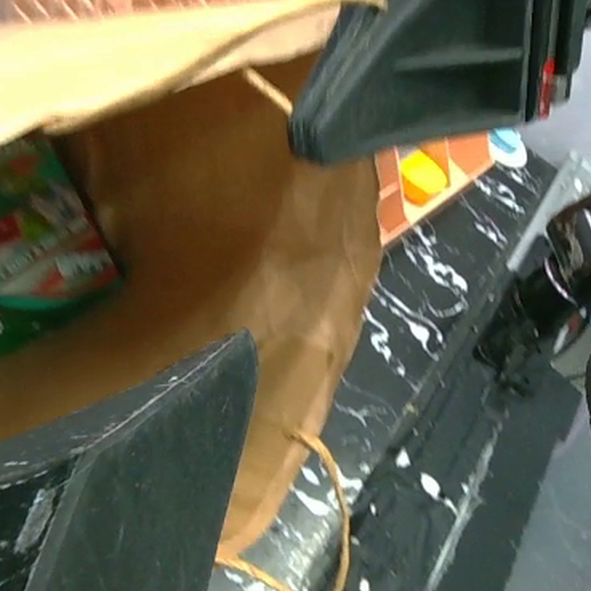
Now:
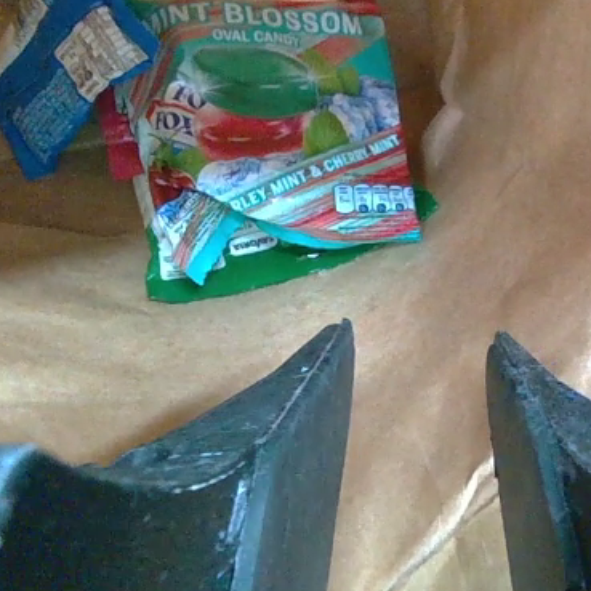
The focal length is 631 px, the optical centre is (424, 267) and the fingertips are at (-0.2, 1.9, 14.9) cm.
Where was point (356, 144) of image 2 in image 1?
[59, 228]
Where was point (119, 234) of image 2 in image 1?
out of view
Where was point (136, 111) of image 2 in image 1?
out of view
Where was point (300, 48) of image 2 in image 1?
out of view
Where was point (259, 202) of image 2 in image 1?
[1, 281]
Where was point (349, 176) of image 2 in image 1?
[62, 250]
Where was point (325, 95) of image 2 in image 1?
[24, 197]
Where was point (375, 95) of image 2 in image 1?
[61, 192]
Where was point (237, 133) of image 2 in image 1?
out of view
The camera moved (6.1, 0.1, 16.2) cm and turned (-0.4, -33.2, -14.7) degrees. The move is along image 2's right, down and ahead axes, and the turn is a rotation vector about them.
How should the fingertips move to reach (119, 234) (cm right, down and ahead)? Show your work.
Same point in image 1: out of view, so can't triangulate
Estimated depth: about 29.8 cm
Right of the camera = (x - centre x) * depth / focal length = (119 - 424) * 29.8 / 631 = -14.4 cm
Down from the camera = (y - centre y) * depth / focal length = (234 - 267) * 29.8 / 631 = -1.6 cm
Offset = (right, down, depth) - fingertips = (-14.4, -1.6, 29.8) - (-0.2, 1.9, 14.9) = (-14.2, -3.5, 14.9) cm
Would the fingertips close on that exact spot? no
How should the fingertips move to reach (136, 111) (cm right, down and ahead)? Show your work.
Same point in image 1: out of view, so can't triangulate
Estimated depth: about 26.1 cm
Right of the camera = (x - centre x) * depth / focal length = (136 - 424) * 26.1 / 631 = -11.9 cm
Down from the camera = (y - centre y) * depth / focal length = (111 - 267) * 26.1 / 631 = -6.5 cm
Offset = (right, down, depth) - fingertips = (-11.9, -6.5, 26.1) - (-0.2, 1.9, 14.9) = (-11.7, -8.4, 11.2) cm
Would the fingertips close on that exact spot? no
